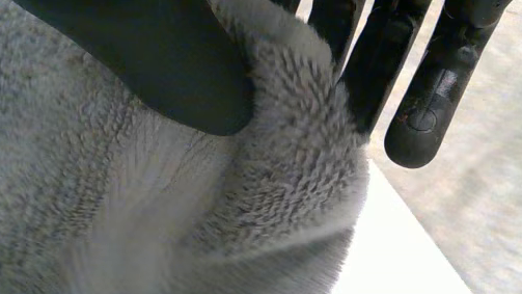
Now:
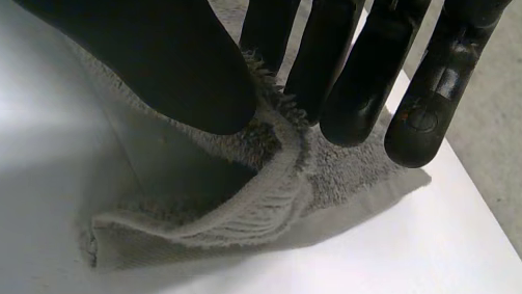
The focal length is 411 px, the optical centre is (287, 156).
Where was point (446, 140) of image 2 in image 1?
out of view
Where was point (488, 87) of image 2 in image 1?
out of view
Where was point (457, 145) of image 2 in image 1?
out of view
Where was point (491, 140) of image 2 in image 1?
out of view
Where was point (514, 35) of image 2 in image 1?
out of view
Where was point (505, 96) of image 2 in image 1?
out of view
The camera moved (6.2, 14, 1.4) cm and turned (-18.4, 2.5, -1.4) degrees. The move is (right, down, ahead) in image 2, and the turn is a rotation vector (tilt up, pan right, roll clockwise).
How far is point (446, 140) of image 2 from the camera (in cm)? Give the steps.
Match in image 1: out of view, so can't triangulate
Estimated depth ≈ 63.0 cm
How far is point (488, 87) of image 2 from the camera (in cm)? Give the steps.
Match in image 1: out of view, so can't triangulate
Estimated depth ≈ 58.9 cm
